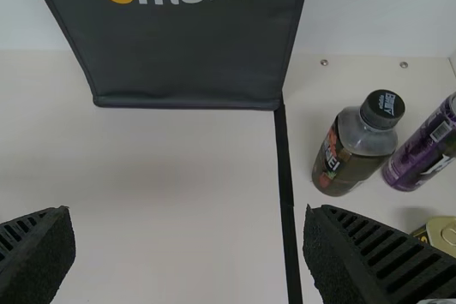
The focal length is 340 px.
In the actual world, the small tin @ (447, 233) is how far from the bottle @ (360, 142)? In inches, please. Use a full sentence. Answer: The vector from the small tin @ (447, 233) to the bottle @ (360, 142) has a length of 7in.
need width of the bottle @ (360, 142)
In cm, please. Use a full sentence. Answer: The bottle @ (360, 142) has a width of 8cm.
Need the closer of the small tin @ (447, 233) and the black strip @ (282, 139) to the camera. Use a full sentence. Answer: Comparing the small tin @ (447, 233) with the black strip @ (282, 139), the nearer to the camera is the small tin.
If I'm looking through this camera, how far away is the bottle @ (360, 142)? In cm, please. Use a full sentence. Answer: The bottle @ (360, 142) sits 37cm from the camera.
